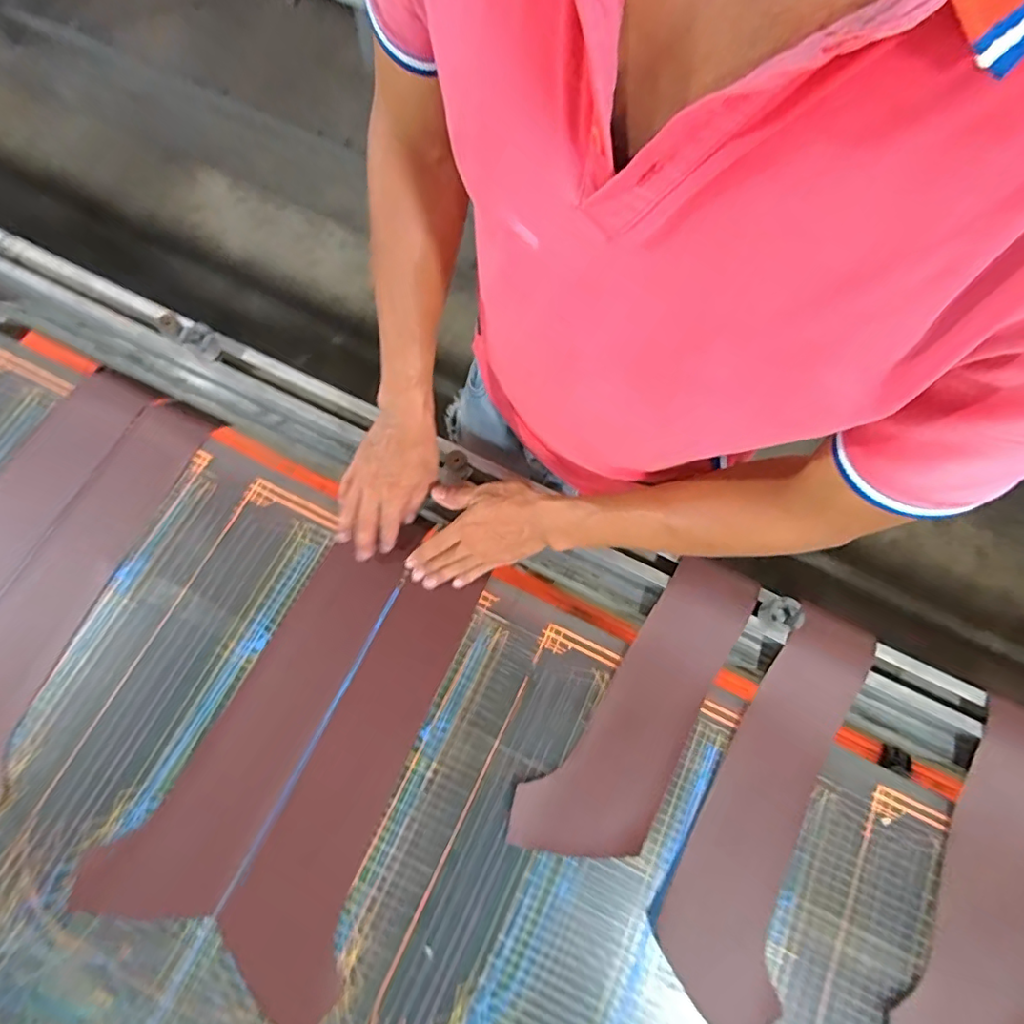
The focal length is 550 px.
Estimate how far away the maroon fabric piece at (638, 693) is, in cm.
58.9
